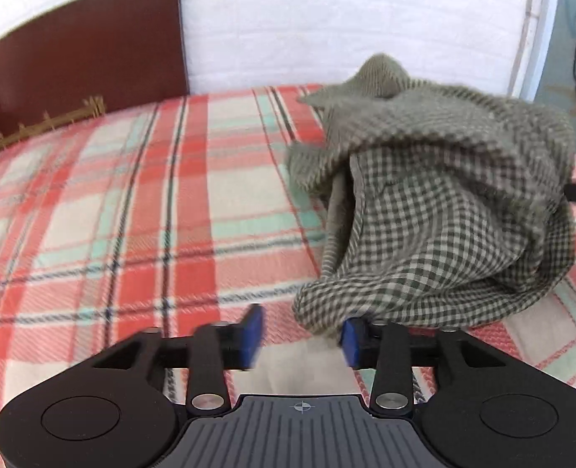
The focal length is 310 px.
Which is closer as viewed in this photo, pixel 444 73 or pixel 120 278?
pixel 120 278

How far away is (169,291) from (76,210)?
17.4cm

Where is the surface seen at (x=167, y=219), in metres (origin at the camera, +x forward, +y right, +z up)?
(0.275, -0.112, 0.014)

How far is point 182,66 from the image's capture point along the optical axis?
462mm

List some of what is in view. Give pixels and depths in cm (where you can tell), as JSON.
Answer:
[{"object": "green checked garment", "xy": [433, 219]}, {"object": "white wall", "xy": [329, 14], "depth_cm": 46.4}, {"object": "dark brown headboard", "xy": [65, 60], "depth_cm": 38.0}, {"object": "bed", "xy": [120, 219], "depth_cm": 27.5}]

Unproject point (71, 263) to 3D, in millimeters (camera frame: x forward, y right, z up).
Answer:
(236, -200, -27)

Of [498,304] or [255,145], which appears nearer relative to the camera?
[498,304]

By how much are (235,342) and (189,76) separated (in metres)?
0.536

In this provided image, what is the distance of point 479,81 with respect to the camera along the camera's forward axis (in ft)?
1.975

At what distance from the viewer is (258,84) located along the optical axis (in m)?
0.534

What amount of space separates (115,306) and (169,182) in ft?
0.504

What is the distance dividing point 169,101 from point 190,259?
14.37 inches

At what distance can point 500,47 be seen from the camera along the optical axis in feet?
1.764

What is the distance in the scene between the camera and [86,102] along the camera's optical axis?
448 mm

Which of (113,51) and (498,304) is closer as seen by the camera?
(498,304)

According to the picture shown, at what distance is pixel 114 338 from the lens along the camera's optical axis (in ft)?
0.623

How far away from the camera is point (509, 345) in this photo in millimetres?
182

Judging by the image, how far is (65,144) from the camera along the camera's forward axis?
399 millimetres
